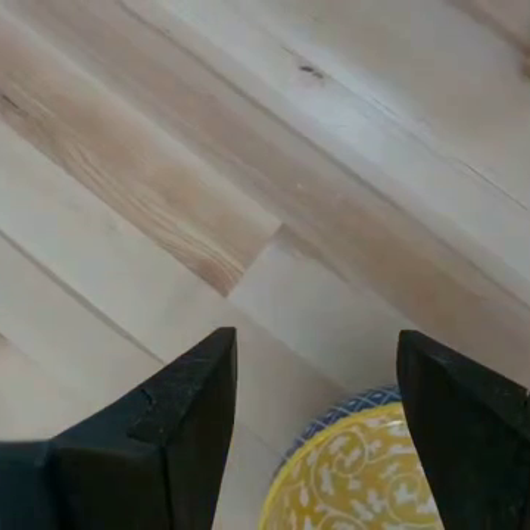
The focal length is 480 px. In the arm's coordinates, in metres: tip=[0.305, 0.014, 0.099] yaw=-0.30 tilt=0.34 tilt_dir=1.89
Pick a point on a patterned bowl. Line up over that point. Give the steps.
Patterned bowl: at (349, 485)
Spot straight below the gripper: (348, 290)
Gap right in the picture ≈ 0.003 m
Gap up in the picture ≈ -0.086 m
Picture right, in the arm's axes = (cos(yaw), sin(yaw)) = (cos(-0.30), sin(-0.30)) = (0.955, -0.296)
Picture up, in the arm's axes = (-sin(yaw), cos(yaw)) = (0.296, 0.955)
Move = gap right * picture right + gap up * picture up = 0.003 * (0.955, -0.296) + (-0.086) * (0.296, 0.955) = (-0.023, -0.083) m
Target = tip + move = (0.305, 0.014) + (-0.023, -0.083) = (0.282, -0.069) m
Distance to move = sqrt((-0.023)^2 + (-0.083)^2) = 0.086 m
Lined up to begin with (within 0.02 m)? 0.086 >= 0.02, so no
